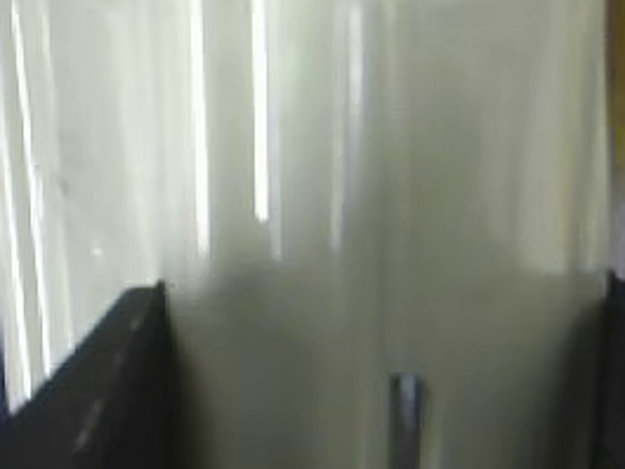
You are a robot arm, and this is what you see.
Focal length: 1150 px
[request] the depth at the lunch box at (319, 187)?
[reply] approximately 3.6in
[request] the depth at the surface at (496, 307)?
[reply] approximately 3.8in
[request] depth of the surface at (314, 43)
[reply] approximately 3.5in
